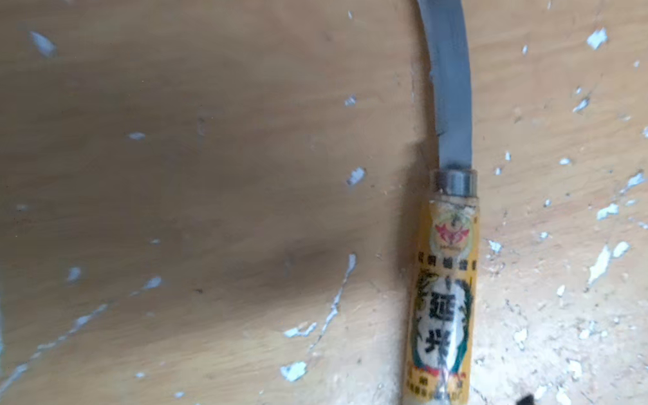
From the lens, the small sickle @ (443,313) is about 0.139m away.
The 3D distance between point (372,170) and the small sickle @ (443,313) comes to 0.053m.
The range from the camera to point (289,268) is 0.162m.
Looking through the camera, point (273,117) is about 0.159m away.
